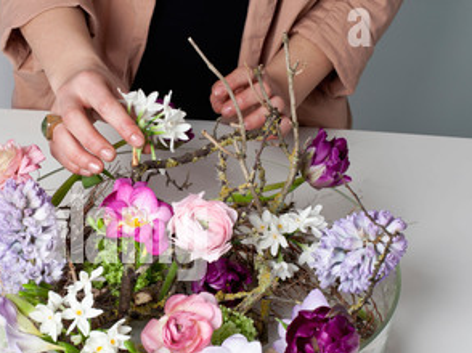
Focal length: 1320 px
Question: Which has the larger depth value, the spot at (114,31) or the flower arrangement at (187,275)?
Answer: The spot at (114,31) sits farther back.

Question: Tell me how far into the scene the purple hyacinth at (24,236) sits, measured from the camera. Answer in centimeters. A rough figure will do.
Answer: Around 111 cm.

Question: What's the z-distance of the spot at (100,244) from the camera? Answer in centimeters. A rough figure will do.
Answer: Close to 120 cm.

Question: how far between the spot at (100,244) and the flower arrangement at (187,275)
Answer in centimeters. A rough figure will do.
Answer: About 8 cm.

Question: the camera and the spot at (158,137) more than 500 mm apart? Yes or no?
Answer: yes

